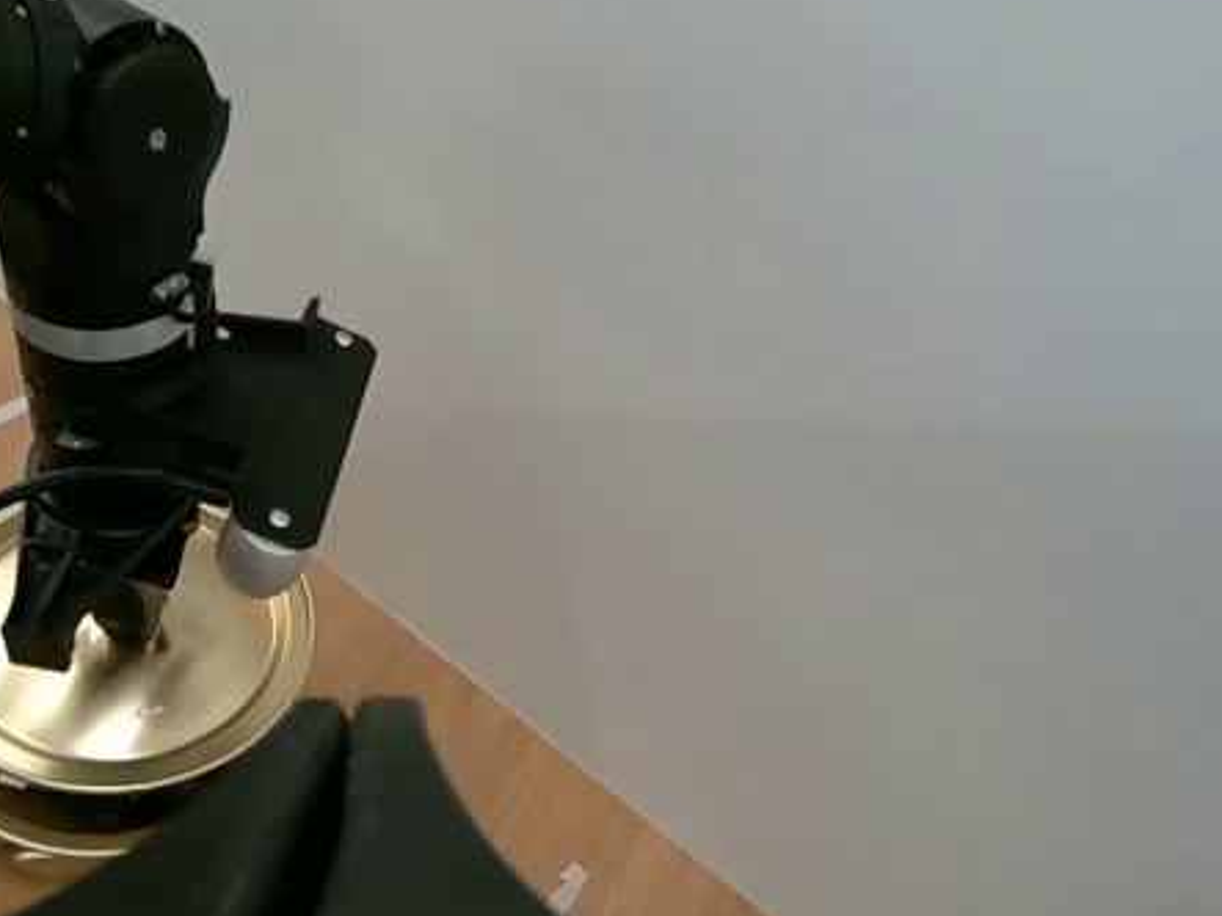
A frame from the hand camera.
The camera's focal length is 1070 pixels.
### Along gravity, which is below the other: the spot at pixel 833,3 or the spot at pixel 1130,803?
spot at pixel 1130,803

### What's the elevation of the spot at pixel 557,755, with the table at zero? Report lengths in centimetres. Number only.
0.0

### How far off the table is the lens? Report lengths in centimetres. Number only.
50.7

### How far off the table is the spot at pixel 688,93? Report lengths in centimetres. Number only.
37.2

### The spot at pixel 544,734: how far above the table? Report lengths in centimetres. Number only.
0.0

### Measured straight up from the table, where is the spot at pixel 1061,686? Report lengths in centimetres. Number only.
24.1

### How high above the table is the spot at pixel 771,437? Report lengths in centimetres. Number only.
26.0

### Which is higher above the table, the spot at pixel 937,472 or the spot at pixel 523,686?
spot at pixel 937,472

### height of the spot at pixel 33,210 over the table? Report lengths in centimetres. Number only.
32.7

